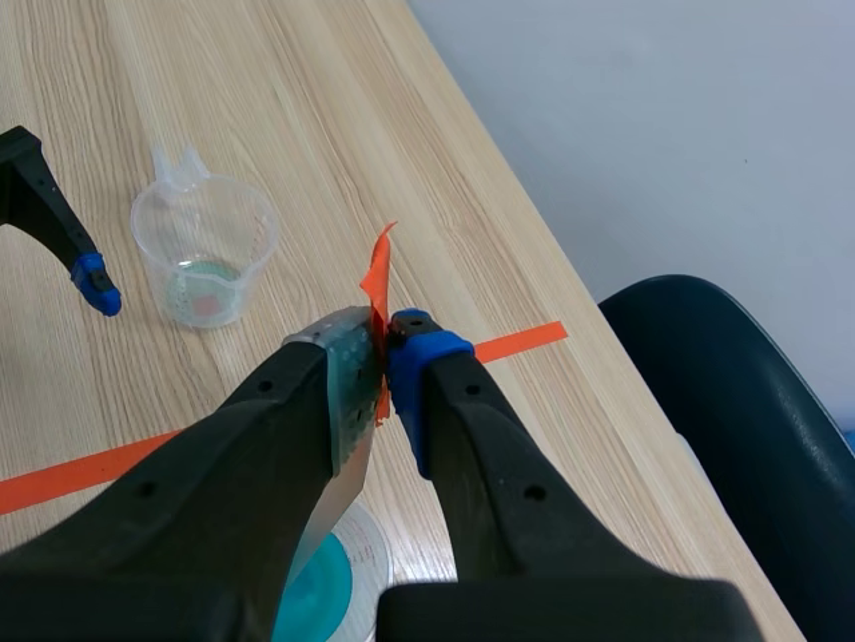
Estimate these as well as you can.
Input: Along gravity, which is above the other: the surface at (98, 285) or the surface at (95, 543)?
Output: the surface at (95, 543)
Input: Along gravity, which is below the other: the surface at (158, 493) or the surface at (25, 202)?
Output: the surface at (25, 202)
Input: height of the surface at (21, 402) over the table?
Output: about 0.0 cm
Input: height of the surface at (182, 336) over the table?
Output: about 0.0 cm
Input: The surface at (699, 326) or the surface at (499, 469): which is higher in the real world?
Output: the surface at (499, 469)
